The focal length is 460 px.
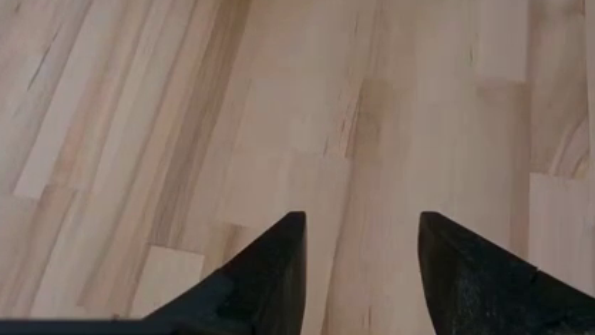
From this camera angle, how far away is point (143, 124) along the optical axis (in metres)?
0.381

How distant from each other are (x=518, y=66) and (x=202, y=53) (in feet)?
0.885

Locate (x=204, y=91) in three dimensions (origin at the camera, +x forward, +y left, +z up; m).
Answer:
(0.388, 0.077, 0.063)

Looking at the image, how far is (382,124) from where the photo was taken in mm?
367

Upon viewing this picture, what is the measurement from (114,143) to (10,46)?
0.467 feet

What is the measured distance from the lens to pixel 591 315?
5.9 centimetres

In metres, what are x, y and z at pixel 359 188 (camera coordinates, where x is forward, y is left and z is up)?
(0.351, -0.048, -0.016)

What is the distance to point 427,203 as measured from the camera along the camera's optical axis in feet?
1.126

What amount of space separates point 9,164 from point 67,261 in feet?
0.321

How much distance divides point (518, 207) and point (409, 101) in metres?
0.118

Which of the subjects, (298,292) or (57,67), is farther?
(57,67)

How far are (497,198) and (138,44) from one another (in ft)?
1.065

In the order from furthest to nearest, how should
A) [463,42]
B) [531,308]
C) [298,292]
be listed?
1. [463,42]
2. [298,292]
3. [531,308]

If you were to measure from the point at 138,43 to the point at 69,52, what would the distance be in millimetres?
61

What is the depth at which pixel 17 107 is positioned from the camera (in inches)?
15.57

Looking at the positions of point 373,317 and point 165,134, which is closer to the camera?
point 373,317

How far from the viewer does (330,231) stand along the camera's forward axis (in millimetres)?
342

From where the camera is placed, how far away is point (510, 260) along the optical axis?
0.077m

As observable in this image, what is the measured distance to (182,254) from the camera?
1.129ft

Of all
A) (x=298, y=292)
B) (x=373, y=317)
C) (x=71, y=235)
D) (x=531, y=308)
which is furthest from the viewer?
(x=71, y=235)

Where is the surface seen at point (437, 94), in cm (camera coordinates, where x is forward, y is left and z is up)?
(37.2, -11.6, 6.0)

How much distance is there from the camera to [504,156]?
35.1 centimetres
